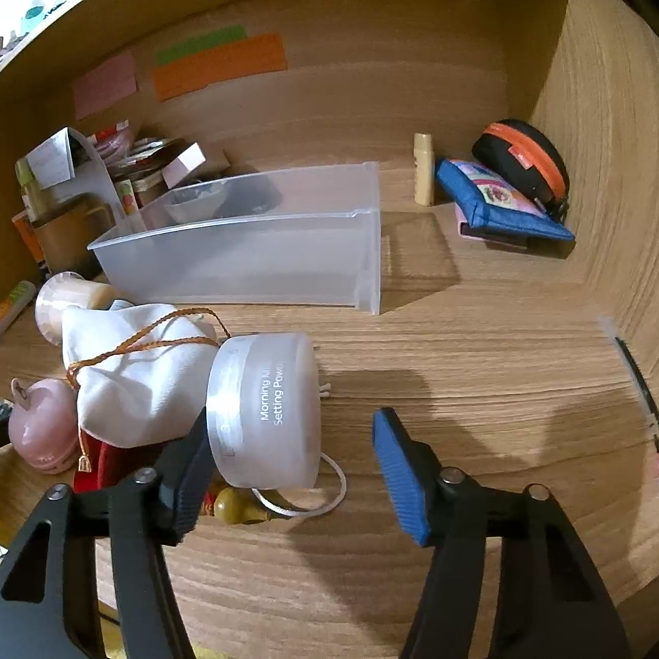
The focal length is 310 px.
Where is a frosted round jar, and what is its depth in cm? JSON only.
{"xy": [263, 406], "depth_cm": 9.6}
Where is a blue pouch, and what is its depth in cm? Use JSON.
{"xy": [491, 204], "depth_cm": 23.0}
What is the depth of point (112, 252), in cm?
23.6
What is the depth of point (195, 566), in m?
0.104
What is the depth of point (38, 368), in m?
0.231
